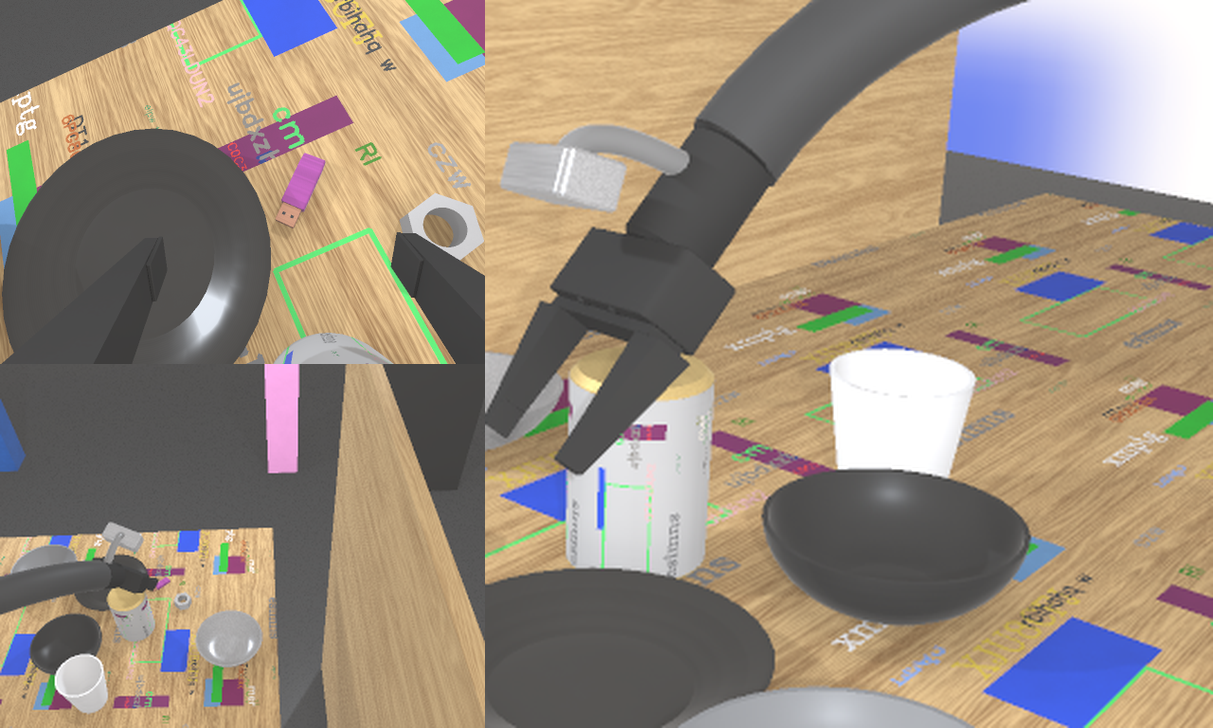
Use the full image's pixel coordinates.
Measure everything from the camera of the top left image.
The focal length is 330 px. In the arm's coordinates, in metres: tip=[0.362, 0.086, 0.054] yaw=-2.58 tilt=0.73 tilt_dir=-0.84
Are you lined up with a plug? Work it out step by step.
Plug: at (299, 190)
Where the gripper would land if lowered vertically: (288, 268)
Gap right in the picture ≈ 0.010 m
Gap up in the picture ≈ 0.046 m
Picture right, in the arm's axes = (cos(yaw), sin(yaw)) = (cos(-2.58), sin(-2.58)) = (-0.846, -0.533)
Picture up, in the arm's axes = (-sin(yaw), cos(yaw)) = (0.533, -0.846)
Move = gap right × picture right + gap up × picture up = 0.010 × (-0.846, -0.533) + 0.046 × (0.533, -0.846) = (0.016, -0.044) m
New position = tip + move = (0.362, 0.086) + (0.016, -0.044) = (0.378, 0.042) m
Distance to move = √(0.016² + (-0.044)²) = 0.047 m
Lined up (within 0.02 m)? 0.047 ≥ 0.02, so no
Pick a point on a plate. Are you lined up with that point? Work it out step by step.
Plate: at (133, 207)
Where the gripper would land if lowered vertically: (288, 268)
Gap right in the picture ≈ -0.100 m
Gap up in the picture ≈ 0.040 m
Picture right, in the arm's axes = (cos(yaw), sin(yaw)) = (cos(-2.58), sin(-2.58)) = (-0.846, -0.533)
Picture up, in the arm's axes = (-sin(yaw), cos(yaw)) = (0.533, -0.846)
Move = gap right × picture right + gap up × picture up = -0.100 × (-0.846, -0.533) + 0.040 × (0.533, -0.846) = (0.106, 0.019) m
New position = tip + move = (0.362, 0.086) + (0.106, 0.019) = (0.468, 0.105) m
Distance to move = √(0.106² + 0.019²) = 0.108 m
Lined up (within 0.02 m)? 0.108 ≥ 0.02, so no
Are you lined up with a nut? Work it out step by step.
Nut: at (454, 217)
Where the gripper would land if lowered vertically: (288, 268)
Gap right in the picture ≈ 0.090 m
Gap up in the picture ≈ 0.023 m
Picture right, in the arm's axes = (cos(yaw), sin(yaw)) = (cos(-2.58), sin(-2.58)) = (-0.846, -0.533)
Picture up, in the arm's axes = (-sin(yaw), cos(yaw)) = (0.533, -0.846)
Move = gap right × picture right + gap up × picture up = 0.090 × (-0.846, -0.533) + 0.023 × (0.533, -0.846) = (-0.064, -0.067) m
New position = tip + move = (0.362, 0.086) + (-0.064, -0.067) = (0.298, 0.019) m
Distance to move = √((-0.064)² + (-0.067)²) = 0.093 m
Lined up (within 0.02 m)? 0.093 ≥ 0.02, so no
